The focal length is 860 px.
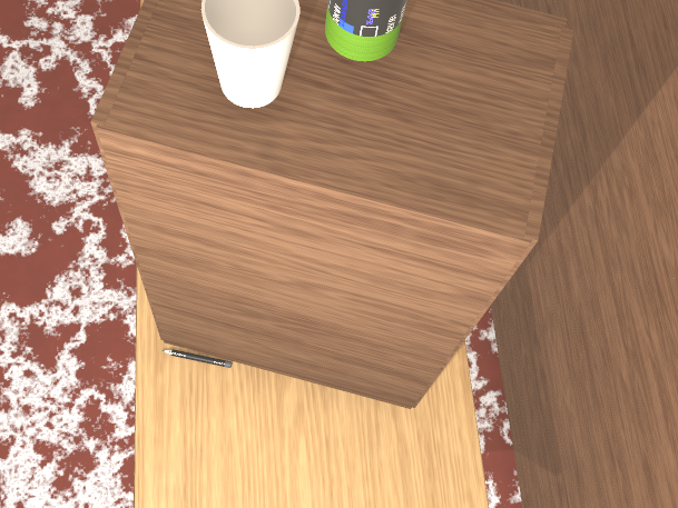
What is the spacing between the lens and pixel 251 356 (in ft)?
4.528

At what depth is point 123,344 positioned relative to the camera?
207.1cm

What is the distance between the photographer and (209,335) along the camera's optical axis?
133.2 cm

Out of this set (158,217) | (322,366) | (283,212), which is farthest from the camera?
(322,366)

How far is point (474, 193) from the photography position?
82.3 centimetres

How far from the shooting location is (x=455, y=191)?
0.823 m

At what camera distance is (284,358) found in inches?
52.97

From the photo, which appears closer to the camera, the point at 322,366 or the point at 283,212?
the point at 283,212

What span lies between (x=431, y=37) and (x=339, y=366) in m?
0.584

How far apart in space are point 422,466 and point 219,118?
2.547 ft

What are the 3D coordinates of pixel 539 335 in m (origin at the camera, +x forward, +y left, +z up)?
(1.844, -0.429, -0.174)

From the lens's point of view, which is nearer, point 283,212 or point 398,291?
point 283,212

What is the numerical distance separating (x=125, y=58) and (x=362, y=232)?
0.292 metres

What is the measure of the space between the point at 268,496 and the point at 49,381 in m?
0.879

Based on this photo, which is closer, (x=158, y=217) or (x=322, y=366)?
(x=158, y=217)

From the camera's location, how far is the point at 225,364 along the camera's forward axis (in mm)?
1420

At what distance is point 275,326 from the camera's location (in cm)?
121.5

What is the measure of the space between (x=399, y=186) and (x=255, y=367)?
69.2 centimetres

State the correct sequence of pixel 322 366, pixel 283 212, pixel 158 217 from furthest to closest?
pixel 322 366 > pixel 158 217 > pixel 283 212

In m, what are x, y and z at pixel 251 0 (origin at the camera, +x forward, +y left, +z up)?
(0.793, 0.081, 0.234)

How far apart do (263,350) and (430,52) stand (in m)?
0.613

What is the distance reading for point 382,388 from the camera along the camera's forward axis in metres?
1.361

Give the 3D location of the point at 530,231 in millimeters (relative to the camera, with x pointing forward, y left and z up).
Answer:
(812, -180, 21)
